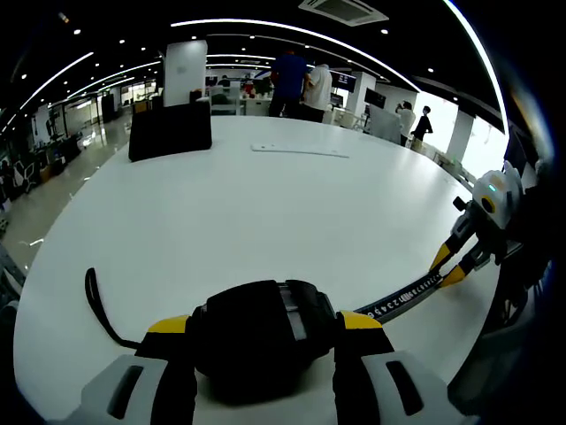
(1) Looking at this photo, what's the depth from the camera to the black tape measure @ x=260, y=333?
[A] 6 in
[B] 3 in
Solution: [B] 3 in
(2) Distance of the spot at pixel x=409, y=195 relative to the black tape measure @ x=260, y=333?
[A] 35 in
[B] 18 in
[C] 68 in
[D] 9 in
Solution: [B] 18 in
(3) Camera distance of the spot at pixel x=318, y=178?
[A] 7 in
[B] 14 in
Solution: [B] 14 in
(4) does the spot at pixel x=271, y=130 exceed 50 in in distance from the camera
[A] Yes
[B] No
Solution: [B] No
